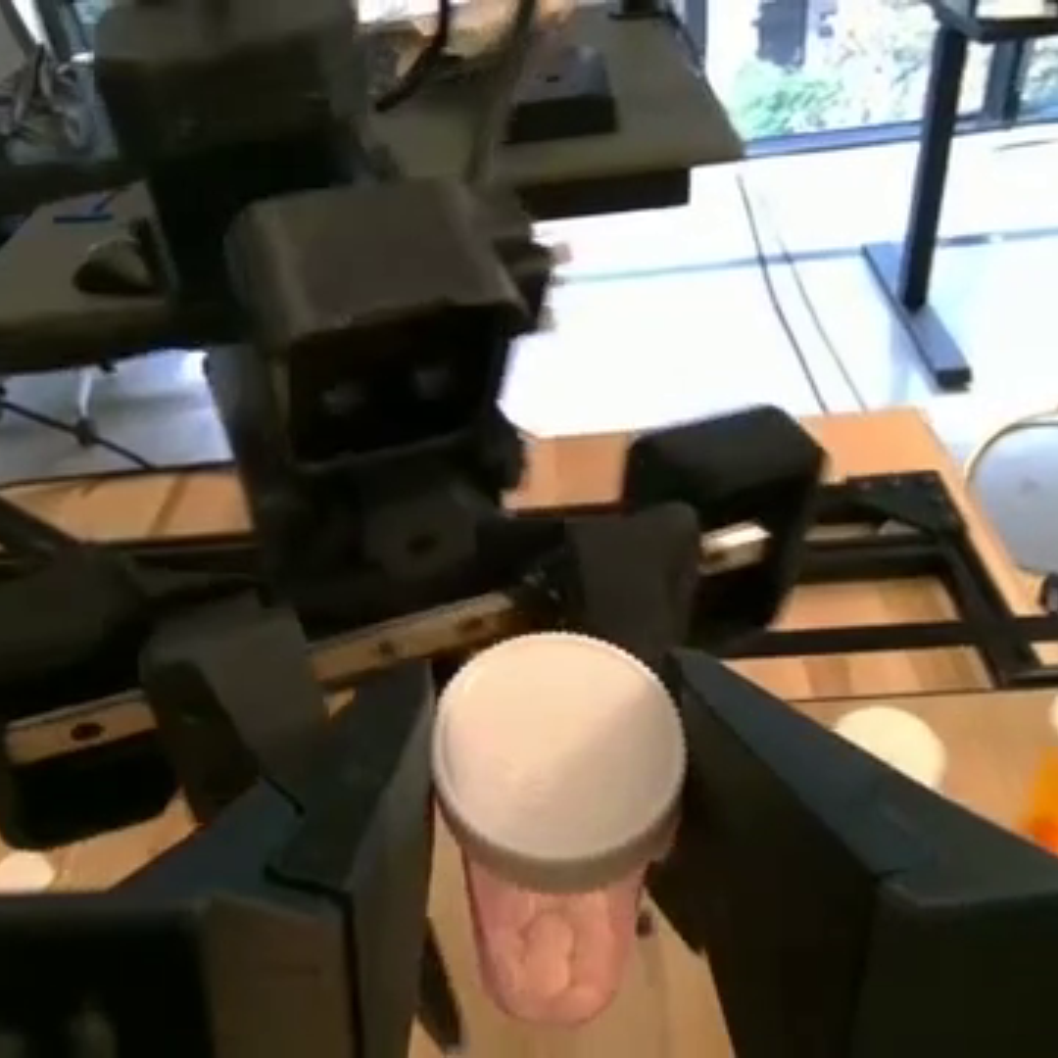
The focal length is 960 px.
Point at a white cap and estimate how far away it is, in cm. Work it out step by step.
Location: (559, 753)
Endpoints: (558, 633), (558, 889)
Apparent span = 889 − 633 = 256 px
Actual span ≈ 2.5 cm
Distance from the camera = focal length × actual span / apparent span = 960 × 2.5 / 256 = 9.4 cm
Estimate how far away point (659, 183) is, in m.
0.837
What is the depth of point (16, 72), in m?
2.385
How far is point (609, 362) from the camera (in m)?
2.499
